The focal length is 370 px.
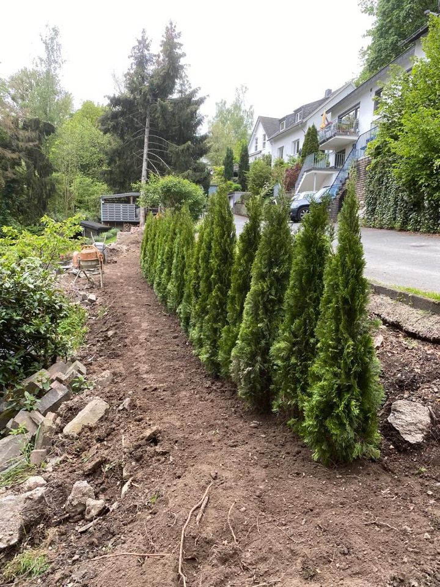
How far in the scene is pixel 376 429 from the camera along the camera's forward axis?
2223 millimetres

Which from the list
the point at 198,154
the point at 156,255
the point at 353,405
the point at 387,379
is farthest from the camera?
the point at 198,154

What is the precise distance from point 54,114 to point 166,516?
38.3 metres

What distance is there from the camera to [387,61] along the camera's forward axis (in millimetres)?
26438

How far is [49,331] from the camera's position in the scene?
4.95m

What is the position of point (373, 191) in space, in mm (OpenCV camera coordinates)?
(6176, -4089, 14906)

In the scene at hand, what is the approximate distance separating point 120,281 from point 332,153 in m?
22.5

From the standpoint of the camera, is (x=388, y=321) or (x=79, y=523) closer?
(x=79, y=523)

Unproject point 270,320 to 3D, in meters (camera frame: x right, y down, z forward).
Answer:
(0.42, 0.22, 3.09)

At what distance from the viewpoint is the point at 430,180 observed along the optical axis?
37.0 feet

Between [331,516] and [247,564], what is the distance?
48 cm

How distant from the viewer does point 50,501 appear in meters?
2.50

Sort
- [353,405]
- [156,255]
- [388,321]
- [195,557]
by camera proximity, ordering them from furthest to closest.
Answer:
[156,255] > [388,321] > [353,405] > [195,557]

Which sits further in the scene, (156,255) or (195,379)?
(156,255)

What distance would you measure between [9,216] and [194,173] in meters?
14.0

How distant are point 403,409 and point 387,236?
10.7 metres

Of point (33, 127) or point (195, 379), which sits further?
point (33, 127)

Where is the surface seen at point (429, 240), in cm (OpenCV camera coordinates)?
(584, -147, 1033)

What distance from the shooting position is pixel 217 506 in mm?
2025

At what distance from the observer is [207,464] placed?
2.49 meters

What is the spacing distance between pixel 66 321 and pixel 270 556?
17.8 feet

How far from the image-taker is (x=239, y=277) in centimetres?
361

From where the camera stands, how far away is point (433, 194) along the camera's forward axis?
37.0ft
